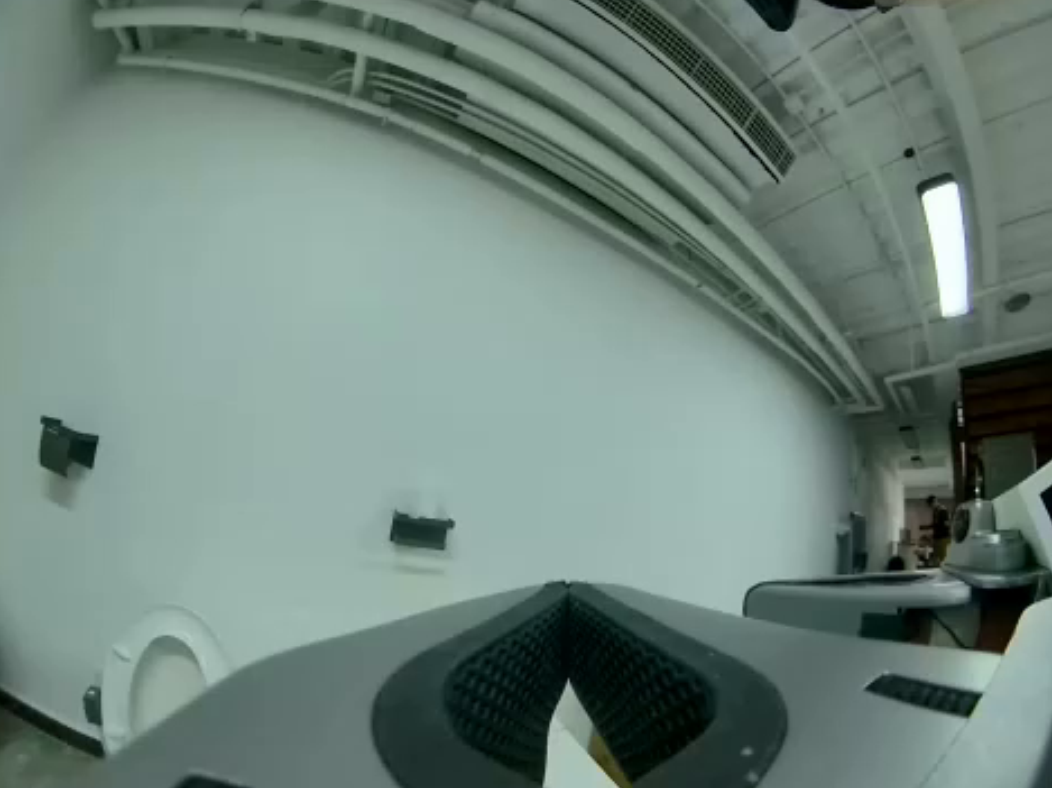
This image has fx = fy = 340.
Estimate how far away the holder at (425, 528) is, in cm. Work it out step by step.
Real span ≈ 17.7 cm
Edge pixels: (392, 527), (450, 536)
Apparent span = √((450 − 392)² + (536 − 527)²) = 59 px
Distance = focal length × real span ÷ apparent span = 340 × 17.7 ÷ 59 = 102.0 cm
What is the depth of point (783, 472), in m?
2.341
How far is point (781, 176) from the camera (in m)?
1.177
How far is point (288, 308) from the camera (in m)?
0.865
